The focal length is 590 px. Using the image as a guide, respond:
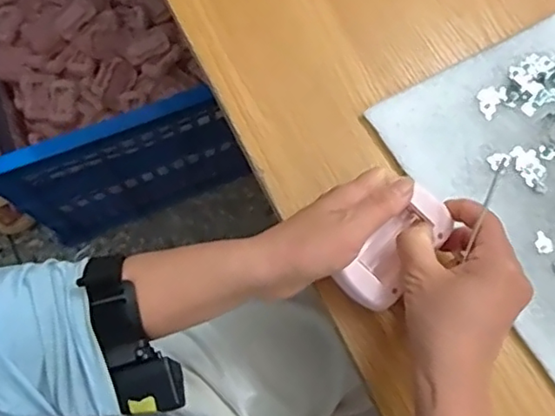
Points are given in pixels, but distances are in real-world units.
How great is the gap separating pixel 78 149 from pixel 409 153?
484 millimetres

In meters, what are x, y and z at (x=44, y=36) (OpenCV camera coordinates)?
(-0.441, -0.324, 1.109)

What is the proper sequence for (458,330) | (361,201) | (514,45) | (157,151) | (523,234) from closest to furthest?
1. (458,330)
2. (361,201)
3. (523,234)
4. (514,45)
5. (157,151)

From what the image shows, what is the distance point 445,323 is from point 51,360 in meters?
0.228

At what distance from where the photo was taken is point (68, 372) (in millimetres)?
341

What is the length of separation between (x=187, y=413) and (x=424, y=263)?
24.2cm

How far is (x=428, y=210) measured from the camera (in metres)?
0.391

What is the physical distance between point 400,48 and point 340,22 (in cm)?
5.5

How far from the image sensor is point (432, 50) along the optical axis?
476mm

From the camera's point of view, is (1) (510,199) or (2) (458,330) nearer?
(2) (458,330)

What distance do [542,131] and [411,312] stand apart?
199 mm

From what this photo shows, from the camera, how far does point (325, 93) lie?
0.468 meters

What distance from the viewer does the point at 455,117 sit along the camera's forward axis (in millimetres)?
456

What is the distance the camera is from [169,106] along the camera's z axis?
78.9 centimetres

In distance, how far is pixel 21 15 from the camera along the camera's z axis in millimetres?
1122

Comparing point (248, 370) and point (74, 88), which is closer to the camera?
point (248, 370)

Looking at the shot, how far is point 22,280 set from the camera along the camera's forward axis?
0.337m

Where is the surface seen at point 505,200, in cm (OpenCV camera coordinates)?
(17.0, -0.5, 43.5)

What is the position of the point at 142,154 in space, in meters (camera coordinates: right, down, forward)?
(-0.213, -0.084, 0.922)

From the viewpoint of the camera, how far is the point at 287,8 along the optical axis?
0.493 m

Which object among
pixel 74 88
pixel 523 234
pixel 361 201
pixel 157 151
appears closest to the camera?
pixel 361 201

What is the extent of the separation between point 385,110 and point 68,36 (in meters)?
0.845

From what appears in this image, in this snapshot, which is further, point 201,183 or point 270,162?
point 201,183
